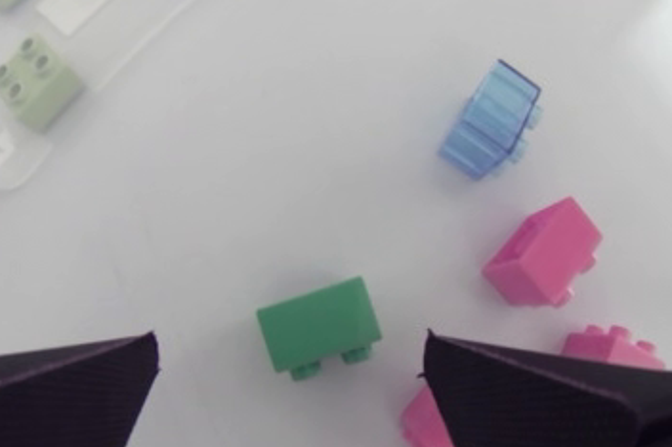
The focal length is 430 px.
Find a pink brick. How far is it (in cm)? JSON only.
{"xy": [428, 436], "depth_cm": 11.1}
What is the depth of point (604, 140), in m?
0.15
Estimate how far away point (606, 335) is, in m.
0.12
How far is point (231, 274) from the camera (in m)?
0.15
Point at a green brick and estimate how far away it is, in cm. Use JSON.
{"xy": [319, 325], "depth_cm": 11.8}
